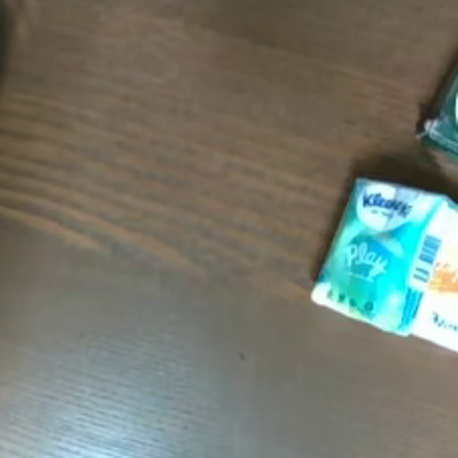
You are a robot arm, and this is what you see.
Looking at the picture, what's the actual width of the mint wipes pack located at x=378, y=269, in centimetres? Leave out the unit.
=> 5.3
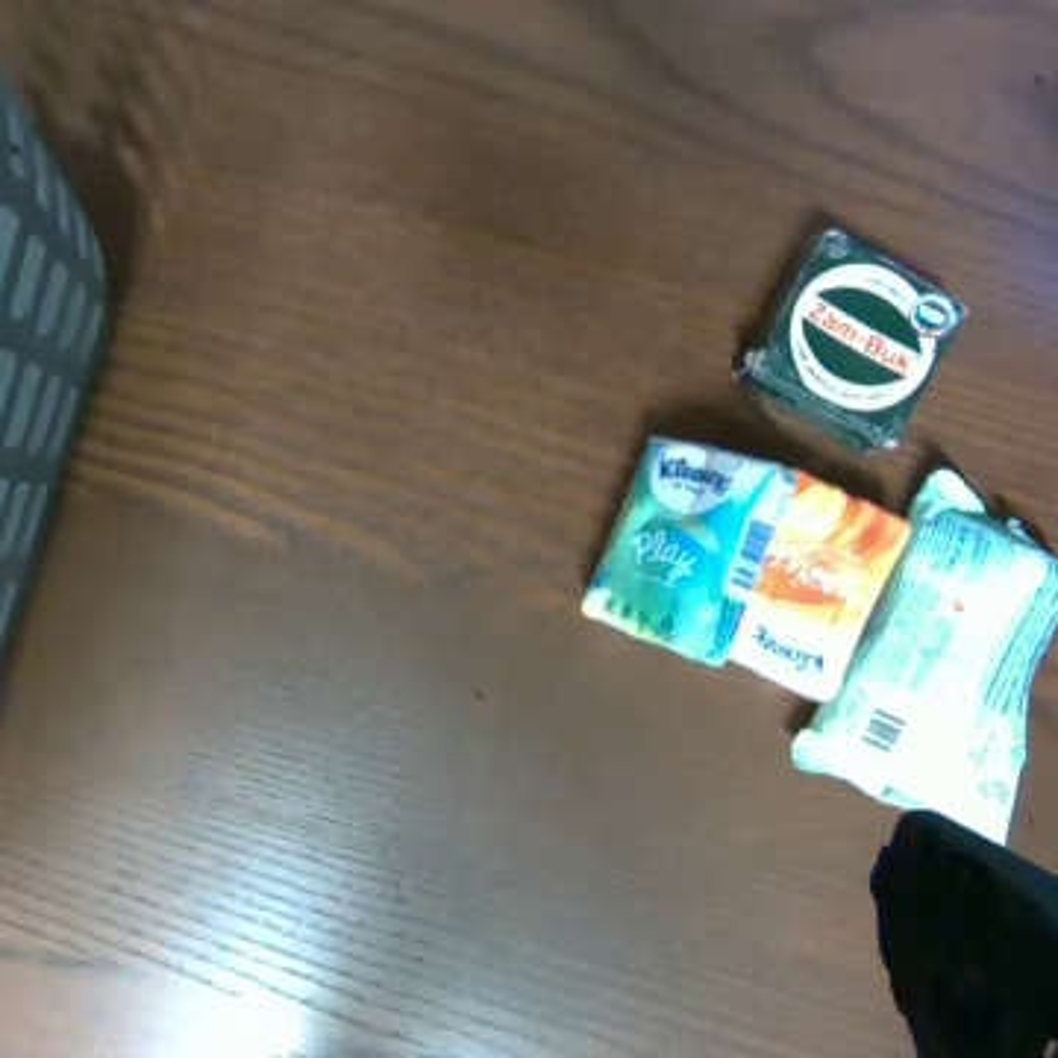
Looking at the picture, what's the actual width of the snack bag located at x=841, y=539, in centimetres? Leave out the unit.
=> 4.2
